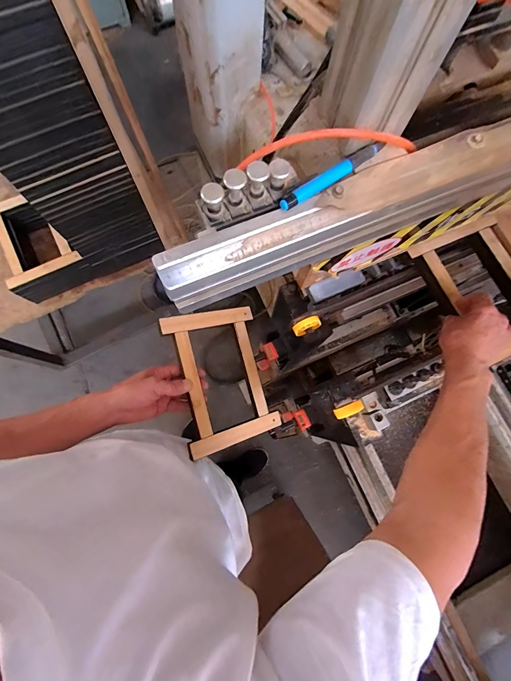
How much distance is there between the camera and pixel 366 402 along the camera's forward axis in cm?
54.8

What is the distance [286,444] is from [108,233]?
3.876 feet

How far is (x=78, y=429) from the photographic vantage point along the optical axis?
447 mm

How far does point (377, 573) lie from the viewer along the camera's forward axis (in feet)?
0.816

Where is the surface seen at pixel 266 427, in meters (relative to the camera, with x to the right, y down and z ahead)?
(0.021, 0.161, 0.583)

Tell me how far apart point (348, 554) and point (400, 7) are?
1.316ft

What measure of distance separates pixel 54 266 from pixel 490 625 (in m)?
2.027

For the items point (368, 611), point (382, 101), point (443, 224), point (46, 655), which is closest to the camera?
point (46, 655)

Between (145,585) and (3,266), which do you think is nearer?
(145,585)

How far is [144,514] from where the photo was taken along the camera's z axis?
0.276 metres

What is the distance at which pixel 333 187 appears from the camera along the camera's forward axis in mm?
294

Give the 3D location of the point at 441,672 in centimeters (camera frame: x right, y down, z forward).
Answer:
(70.9, 126.7, 120.1)

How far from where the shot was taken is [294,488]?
4.842 ft

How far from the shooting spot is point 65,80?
43.2 centimetres

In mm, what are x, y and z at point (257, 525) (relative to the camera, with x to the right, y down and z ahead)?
(7, 725, 1233)

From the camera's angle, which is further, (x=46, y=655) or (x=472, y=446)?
(x=472, y=446)

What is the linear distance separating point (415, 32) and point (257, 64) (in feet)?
2.118

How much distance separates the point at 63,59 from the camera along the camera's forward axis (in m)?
0.411

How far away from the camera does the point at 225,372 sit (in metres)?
1.529

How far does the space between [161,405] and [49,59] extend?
1.643 ft

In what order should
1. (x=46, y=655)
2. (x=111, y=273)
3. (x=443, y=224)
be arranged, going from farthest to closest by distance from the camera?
1. (x=111, y=273)
2. (x=443, y=224)
3. (x=46, y=655)

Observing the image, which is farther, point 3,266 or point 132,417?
point 3,266

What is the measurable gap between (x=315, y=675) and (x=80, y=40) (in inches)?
25.56
